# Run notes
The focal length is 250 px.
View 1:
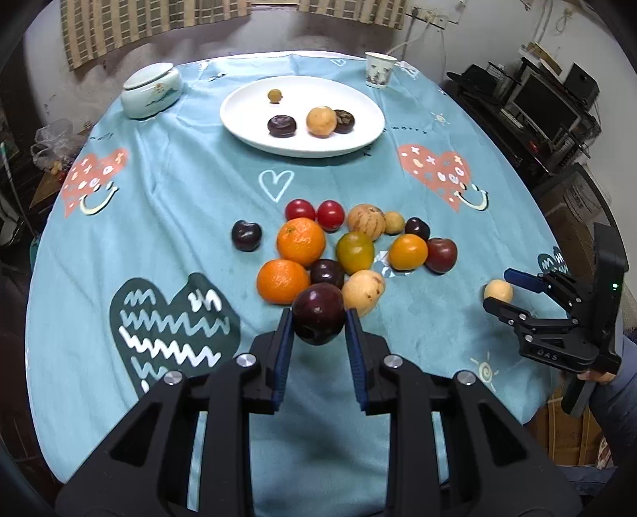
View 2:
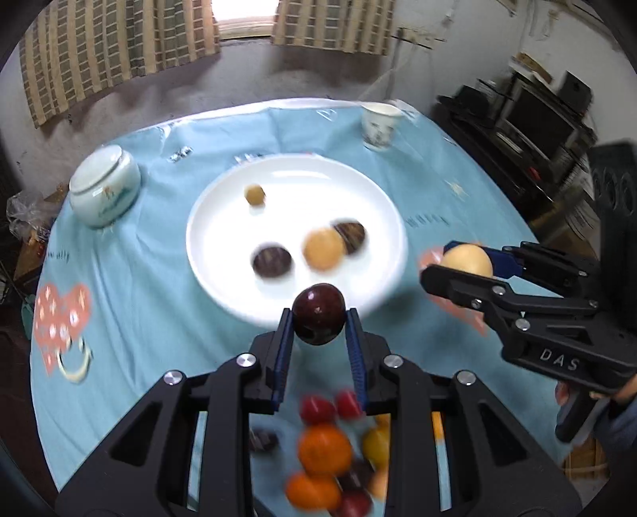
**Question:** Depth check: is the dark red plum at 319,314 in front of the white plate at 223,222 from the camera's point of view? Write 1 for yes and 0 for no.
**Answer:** 1

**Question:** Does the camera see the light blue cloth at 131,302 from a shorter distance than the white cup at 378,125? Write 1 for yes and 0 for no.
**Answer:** 1

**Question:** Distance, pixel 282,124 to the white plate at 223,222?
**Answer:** 27 centimeters

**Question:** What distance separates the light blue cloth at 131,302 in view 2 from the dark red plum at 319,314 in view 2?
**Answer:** 25 centimeters

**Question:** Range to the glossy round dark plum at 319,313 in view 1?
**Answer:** 11 centimeters

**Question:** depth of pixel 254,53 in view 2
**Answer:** 68 centimeters

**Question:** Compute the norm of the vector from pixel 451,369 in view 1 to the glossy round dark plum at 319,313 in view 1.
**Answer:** 19 centimeters

